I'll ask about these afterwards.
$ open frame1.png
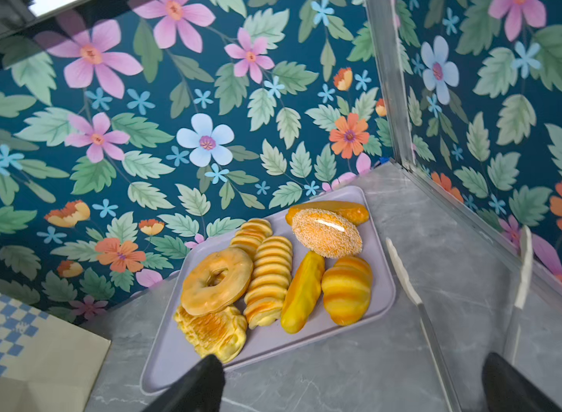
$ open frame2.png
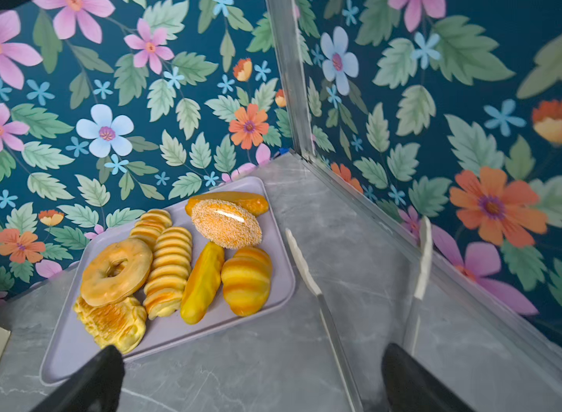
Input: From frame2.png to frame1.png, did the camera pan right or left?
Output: left
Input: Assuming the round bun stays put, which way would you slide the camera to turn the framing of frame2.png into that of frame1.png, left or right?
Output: left
